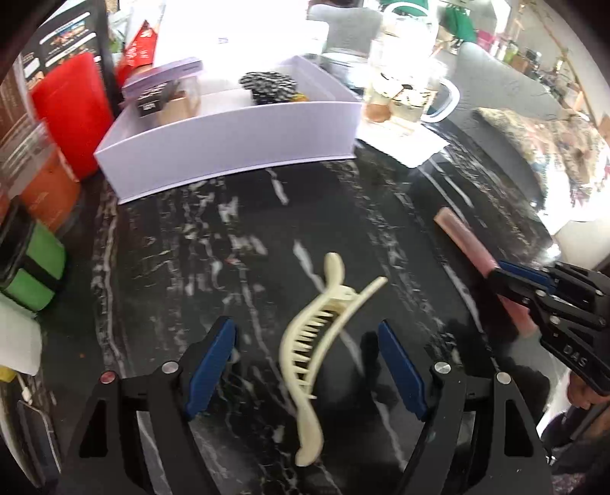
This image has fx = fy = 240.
- Please report the distance between the lens and pixel (x=424, y=161).
A: 42.6 cm B: 21.8 cm C: 11.1 cm
- B: 21.8 cm
- Quick one: depth of pixel (x=131, y=169)?
A: 13.9 cm B: 7.2 cm
- A: 13.9 cm
- What's the range from the camera to pixel (x=417, y=294)?
A: 46.2 cm B: 7.7 cm C: 25.4 cm D: 14.0 cm
- D: 14.0 cm
- Find the distance between pixel (x=479, y=230) and the camera.
A: 17.5 cm B: 5.4 cm C: 9.7 cm
- A: 17.5 cm
